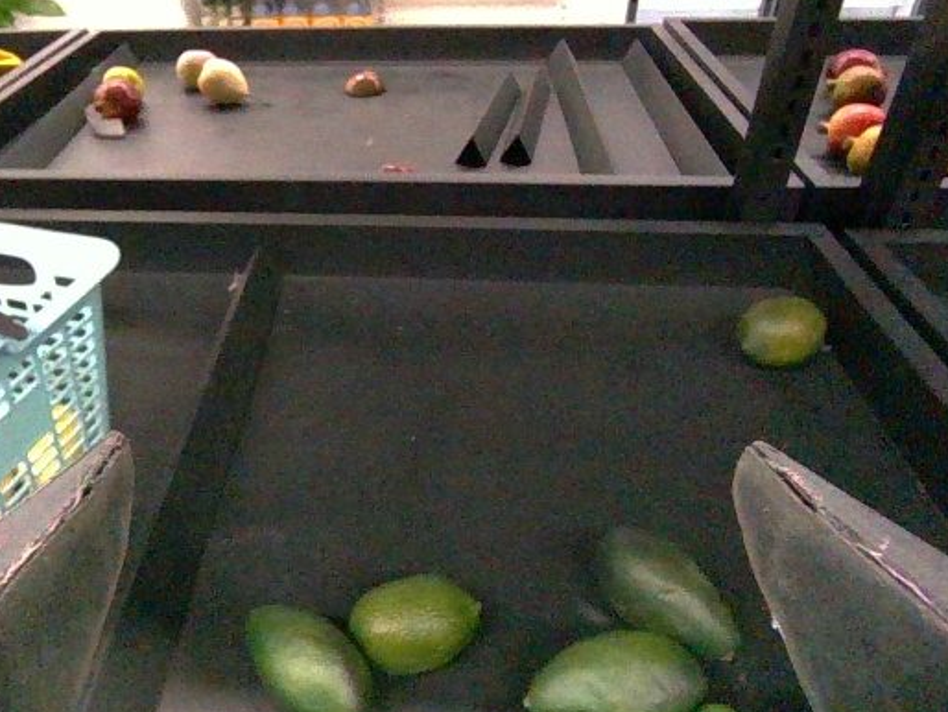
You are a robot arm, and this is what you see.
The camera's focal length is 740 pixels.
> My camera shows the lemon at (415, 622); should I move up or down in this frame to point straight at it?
Down, in the image.
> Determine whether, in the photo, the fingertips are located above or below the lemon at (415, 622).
The fingertips appear above the lemon at (415, 622) in the photo.
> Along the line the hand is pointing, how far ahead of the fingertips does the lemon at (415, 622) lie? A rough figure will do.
The lemon at (415, 622) is 224 millimetres ahead.
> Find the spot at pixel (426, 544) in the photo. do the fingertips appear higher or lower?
The fingertips are higher in the photo.
